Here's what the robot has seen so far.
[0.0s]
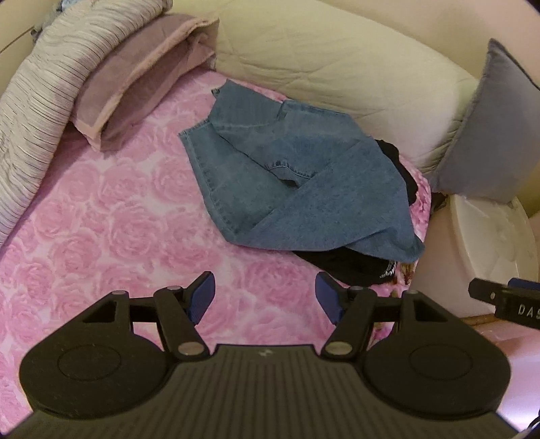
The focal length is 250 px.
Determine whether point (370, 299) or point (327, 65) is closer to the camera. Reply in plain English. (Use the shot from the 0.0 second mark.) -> Point (370, 299) is nearer the lens.
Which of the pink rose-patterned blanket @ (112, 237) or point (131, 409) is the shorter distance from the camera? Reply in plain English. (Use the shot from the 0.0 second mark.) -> It's point (131, 409).
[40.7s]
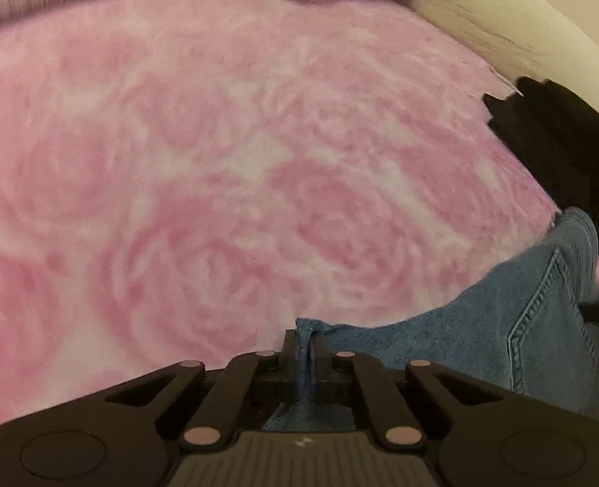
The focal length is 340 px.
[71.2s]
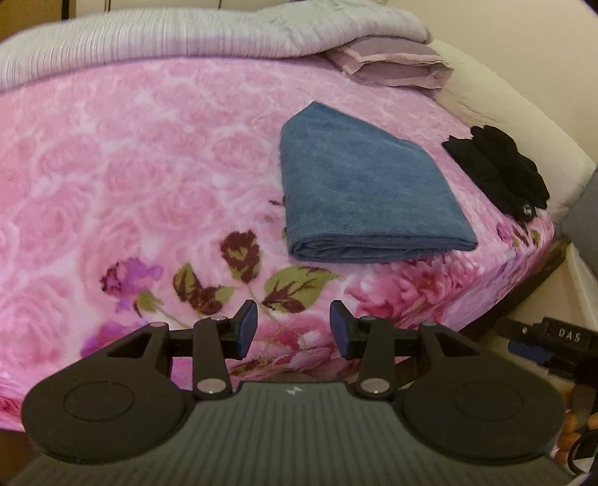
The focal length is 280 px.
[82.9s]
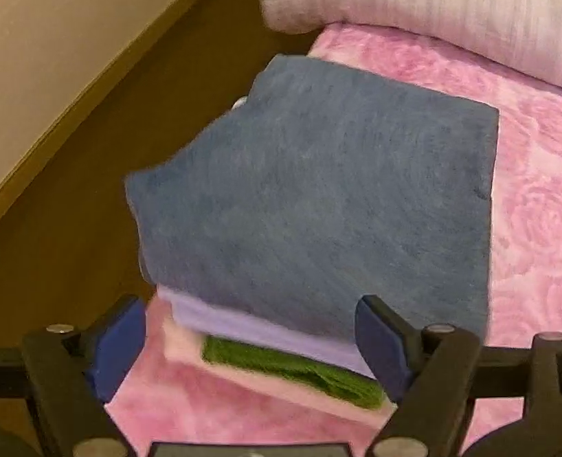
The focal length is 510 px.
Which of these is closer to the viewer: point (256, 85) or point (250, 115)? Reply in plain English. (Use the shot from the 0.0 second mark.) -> It looks like point (250, 115) is nearer.
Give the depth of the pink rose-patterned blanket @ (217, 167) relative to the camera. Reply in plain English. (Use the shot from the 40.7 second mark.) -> Close to 232 mm.
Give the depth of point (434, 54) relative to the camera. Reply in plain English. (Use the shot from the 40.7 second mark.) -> Looks like 544 mm.
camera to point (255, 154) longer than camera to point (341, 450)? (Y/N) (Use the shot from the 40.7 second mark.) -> Y
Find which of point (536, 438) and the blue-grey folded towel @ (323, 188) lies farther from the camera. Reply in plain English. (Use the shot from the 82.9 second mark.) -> The blue-grey folded towel @ (323, 188) is the more distant one.
